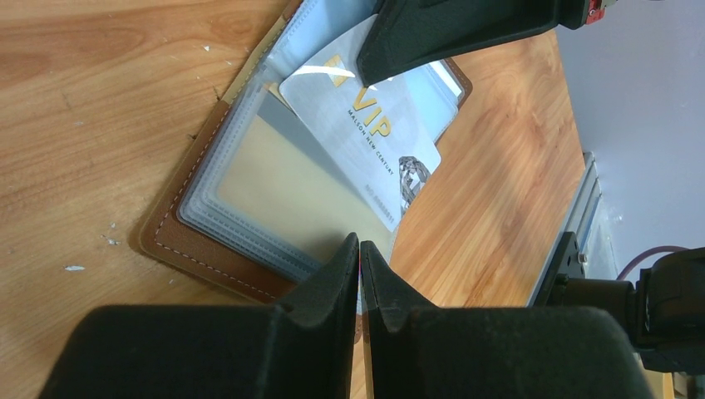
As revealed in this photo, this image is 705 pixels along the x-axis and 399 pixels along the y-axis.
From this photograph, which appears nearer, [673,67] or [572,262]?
[572,262]

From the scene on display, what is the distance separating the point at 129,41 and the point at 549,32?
48.0cm

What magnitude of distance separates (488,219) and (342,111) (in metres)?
0.172

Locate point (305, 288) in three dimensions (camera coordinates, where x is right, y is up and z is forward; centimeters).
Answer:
(-1.4, -2.2, 9.3)

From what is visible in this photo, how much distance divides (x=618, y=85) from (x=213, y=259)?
23.09 inches

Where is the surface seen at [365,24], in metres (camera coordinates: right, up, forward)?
(0.003, 0.074, 0.149)

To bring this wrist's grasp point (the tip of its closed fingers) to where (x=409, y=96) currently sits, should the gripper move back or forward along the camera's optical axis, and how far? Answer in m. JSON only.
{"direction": "forward", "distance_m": 0.022}

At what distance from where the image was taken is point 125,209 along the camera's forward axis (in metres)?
0.106

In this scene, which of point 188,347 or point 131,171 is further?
point 131,171

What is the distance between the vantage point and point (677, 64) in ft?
1.475

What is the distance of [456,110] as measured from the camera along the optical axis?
189 mm

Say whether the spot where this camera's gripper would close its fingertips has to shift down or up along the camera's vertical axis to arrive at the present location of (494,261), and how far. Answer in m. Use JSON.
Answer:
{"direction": "down", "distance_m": 0.026}

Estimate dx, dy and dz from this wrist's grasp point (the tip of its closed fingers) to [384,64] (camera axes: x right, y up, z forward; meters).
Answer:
(0.011, 0.076, 0.000)

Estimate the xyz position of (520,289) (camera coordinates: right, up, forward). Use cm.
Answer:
(14.0, -7.5, 30.9)

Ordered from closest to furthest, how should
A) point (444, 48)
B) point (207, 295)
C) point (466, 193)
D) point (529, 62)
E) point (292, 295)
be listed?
point (292, 295)
point (207, 295)
point (444, 48)
point (466, 193)
point (529, 62)

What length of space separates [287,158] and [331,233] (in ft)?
0.114

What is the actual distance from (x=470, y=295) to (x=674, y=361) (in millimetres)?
167

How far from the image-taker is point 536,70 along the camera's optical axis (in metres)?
0.393

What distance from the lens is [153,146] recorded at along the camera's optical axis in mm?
113

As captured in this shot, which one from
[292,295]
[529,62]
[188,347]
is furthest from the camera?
[529,62]

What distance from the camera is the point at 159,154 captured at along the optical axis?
113 mm

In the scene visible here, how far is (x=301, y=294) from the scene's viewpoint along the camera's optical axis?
8.9cm

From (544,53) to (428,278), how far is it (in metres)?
0.350

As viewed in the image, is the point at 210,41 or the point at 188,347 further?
the point at 210,41

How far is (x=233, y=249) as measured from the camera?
0.119 m

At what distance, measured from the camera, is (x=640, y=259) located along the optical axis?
57.3cm

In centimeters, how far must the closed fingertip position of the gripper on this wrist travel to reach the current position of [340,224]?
1.2
